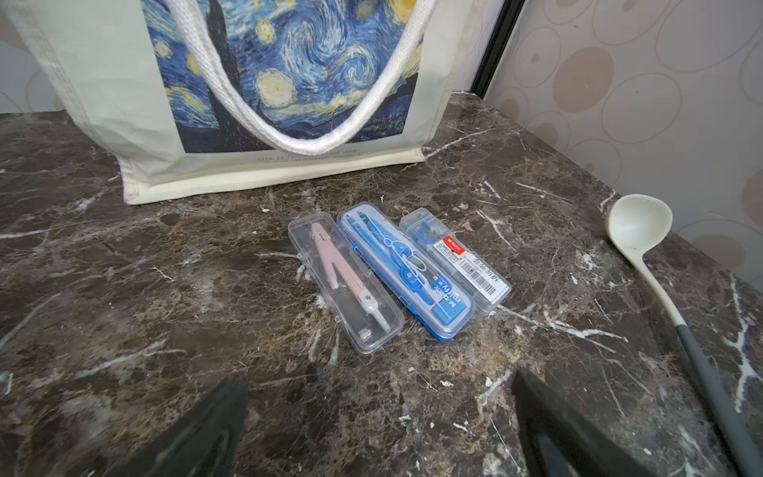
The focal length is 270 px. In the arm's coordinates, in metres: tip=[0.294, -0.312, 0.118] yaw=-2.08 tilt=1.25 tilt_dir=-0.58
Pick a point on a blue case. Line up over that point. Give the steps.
Blue case: pixel (435, 299)
Spot straight below the gripper: (344, 445)
Error right in the picture ≈ 0.069 m
Error up in the picture ≈ 0.098 m
Picture right, in the arm's axes = (cos(yaw), sin(yaw)) = (cos(-2.08), sin(-2.08)) = (-0.487, -0.873)
Picture up, in the arm's axes = (-sin(yaw), cos(yaw)) = (0.873, -0.487)
Move = error right × picture right + error up × picture up = 0.069 × (-0.487, -0.873) + 0.098 × (0.873, -0.487) = (0.052, -0.108) m
Target = tip + move = (0.294, -0.312) + (0.052, -0.108) = (0.346, -0.420) m
Length of the move = √(0.052² + (-0.108)²) = 0.120 m
Lined up before the move (within 0.02 m)? 0.120 ≥ 0.02, so no
